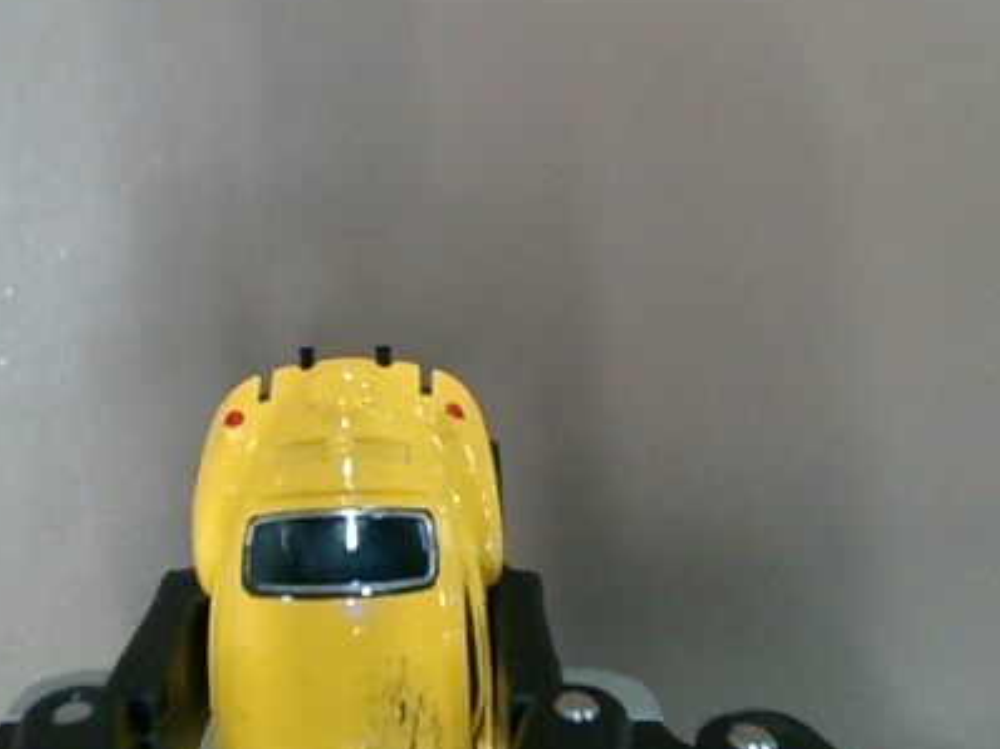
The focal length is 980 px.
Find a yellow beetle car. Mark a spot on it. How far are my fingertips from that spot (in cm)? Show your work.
Where the fingertips would meet: pixel (348, 623), depth ≈ 16.4 cm
Yellow beetle car: pixel (347, 501), depth ≈ 13.4 cm
Ahead = object depth - fingertip depth = 13.4 - 16.4 = -3.0 cm
Right of the fingertips ≈ 0.2 cm
Down from the fingertips ≈ -2.8 cm
Total distance = √(ahead² + right² + down²) = √((-3.0)² + 0.2² + (-2.8)²) = 4.1 cm
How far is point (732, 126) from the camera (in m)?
0.314
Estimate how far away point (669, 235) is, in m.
0.309
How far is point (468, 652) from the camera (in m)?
0.136
